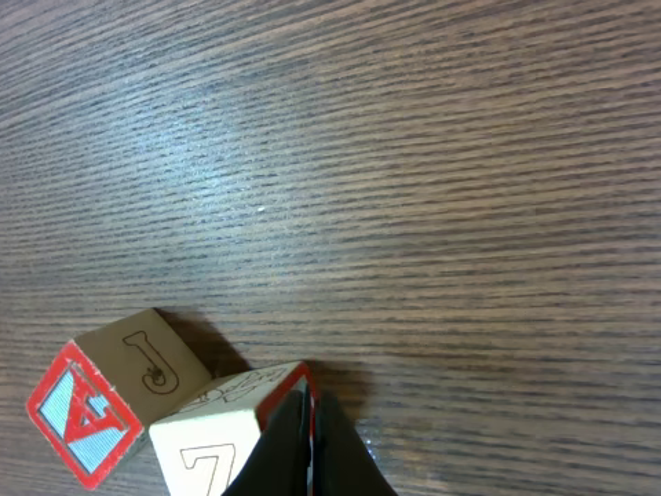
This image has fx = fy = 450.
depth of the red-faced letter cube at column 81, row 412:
107 mm.
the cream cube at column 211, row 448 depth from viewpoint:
96 mm.
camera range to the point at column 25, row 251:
149 mm.
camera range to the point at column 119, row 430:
104 mm.
